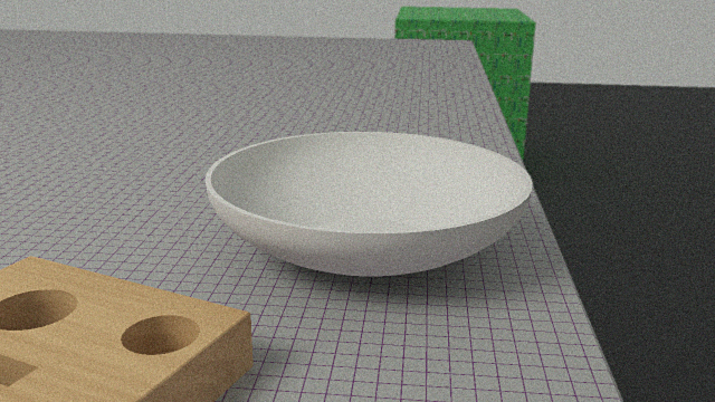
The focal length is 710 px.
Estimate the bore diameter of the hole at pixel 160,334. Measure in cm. 2.6
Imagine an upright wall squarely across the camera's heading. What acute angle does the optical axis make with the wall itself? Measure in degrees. 70
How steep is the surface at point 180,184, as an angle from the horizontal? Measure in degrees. 0
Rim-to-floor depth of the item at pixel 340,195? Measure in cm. 3.9
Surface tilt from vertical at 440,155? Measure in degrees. 23
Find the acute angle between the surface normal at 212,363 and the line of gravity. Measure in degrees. 90
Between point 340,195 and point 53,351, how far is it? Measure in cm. 20.8
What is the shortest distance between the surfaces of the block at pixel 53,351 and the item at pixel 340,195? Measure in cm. 4.1
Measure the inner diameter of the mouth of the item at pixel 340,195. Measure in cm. 15.5
